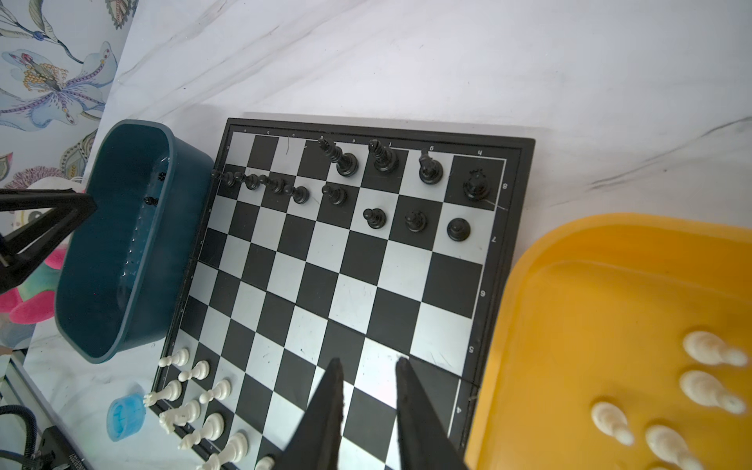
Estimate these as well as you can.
Question: After mirroring the image top-to-bottom, is the white pawn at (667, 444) on the left or right side? Return JSON.
Answer: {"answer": "right"}

Question: Should someone who says the white pawn appears right of the gripper in the wrist camera view be corrected? Return JSON.
Answer: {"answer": "no"}

Question: If I poke the teal bin at (131, 245) on its left side, will it slide toward the centre of the photo? Return JSON.
Answer: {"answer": "yes"}

